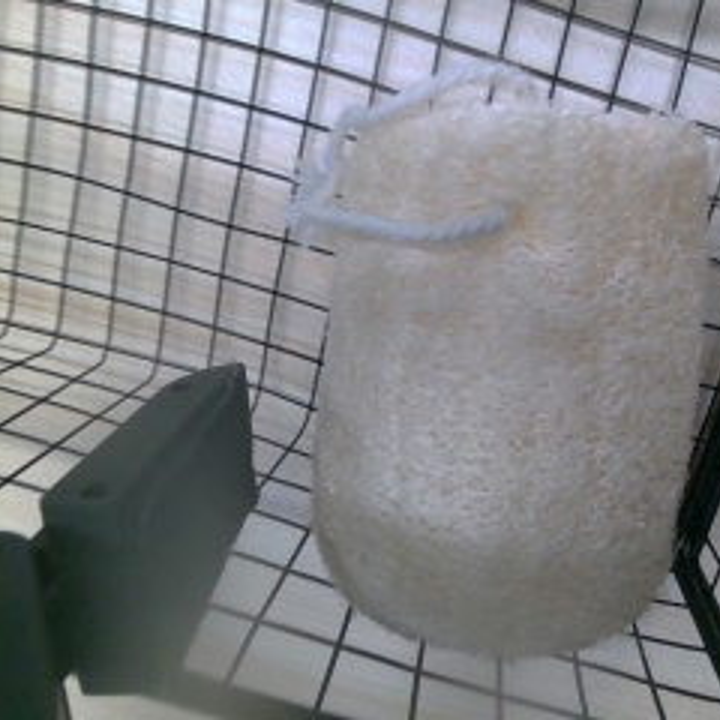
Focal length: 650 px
Q: For the beige loofah sponge located at 508,397 and the basket located at 58,145, which is farther from the camera? Answer in a sentence.
A: The basket is farther.
Q: gripper aperture needed for the beige loofah sponge located at 508,397? Tell me briefly.
A: Maybe 5.5 cm.
